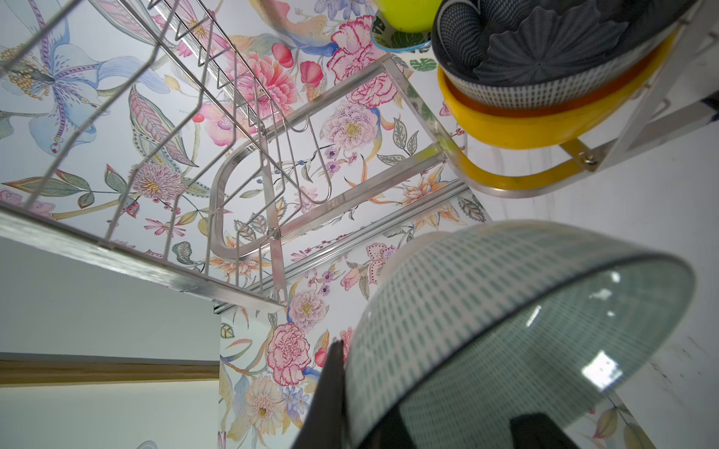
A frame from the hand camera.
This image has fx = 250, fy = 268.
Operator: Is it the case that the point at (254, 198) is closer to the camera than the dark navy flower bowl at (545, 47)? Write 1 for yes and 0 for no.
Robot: 0
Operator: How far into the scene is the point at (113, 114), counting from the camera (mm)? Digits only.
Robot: 401
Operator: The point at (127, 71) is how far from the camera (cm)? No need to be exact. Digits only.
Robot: 36
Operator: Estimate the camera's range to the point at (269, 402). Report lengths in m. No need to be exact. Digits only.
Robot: 0.72
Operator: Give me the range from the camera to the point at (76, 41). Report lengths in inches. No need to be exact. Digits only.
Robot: 13
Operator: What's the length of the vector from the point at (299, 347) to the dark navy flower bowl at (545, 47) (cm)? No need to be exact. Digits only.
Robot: 82
